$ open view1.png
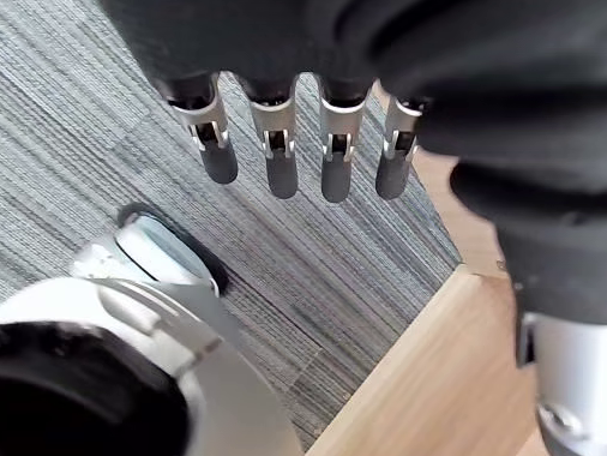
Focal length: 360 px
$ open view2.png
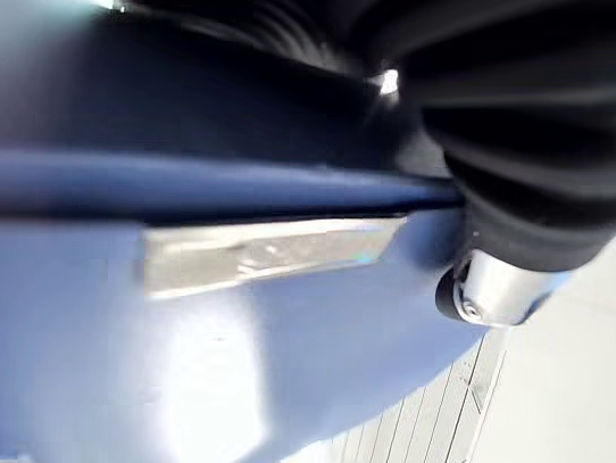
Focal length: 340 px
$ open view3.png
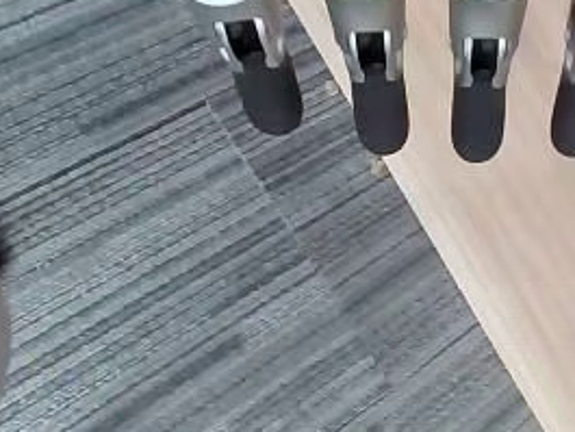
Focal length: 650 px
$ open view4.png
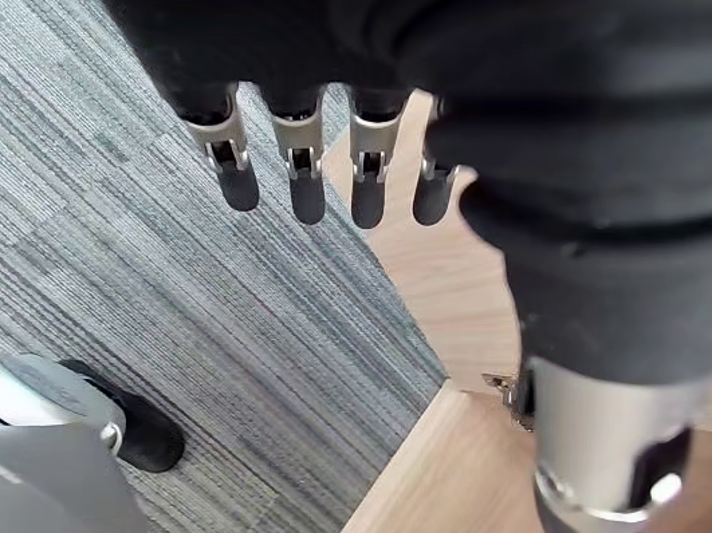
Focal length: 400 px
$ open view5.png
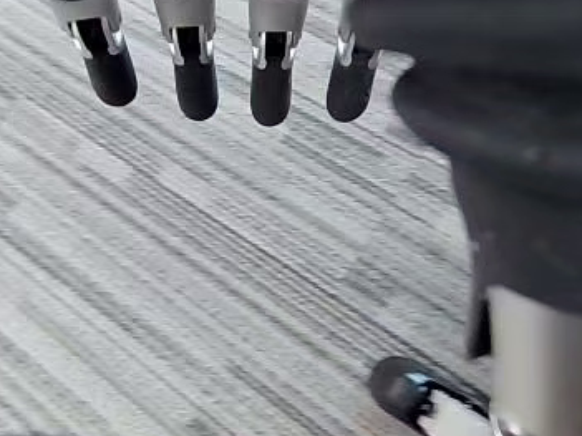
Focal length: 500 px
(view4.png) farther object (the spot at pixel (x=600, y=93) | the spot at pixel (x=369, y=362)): spot at pixel (x=369, y=362)
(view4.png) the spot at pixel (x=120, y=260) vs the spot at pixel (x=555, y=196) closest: spot at pixel (x=555, y=196)
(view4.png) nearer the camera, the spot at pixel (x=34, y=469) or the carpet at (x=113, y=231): spot at pixel (x=34, y=469)
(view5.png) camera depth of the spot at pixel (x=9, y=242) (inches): 23.3
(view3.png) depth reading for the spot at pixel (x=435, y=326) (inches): 25.7
